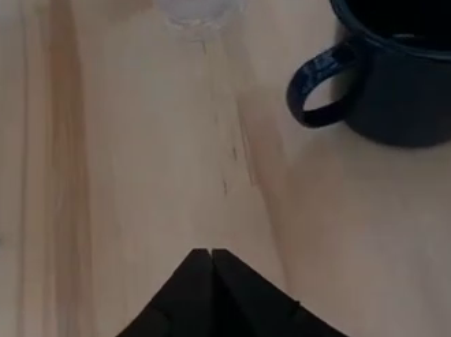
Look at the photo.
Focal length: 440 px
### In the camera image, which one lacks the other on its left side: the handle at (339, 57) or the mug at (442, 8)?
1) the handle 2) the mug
1) the handle

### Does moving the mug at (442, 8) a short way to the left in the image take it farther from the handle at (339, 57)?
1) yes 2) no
2) no

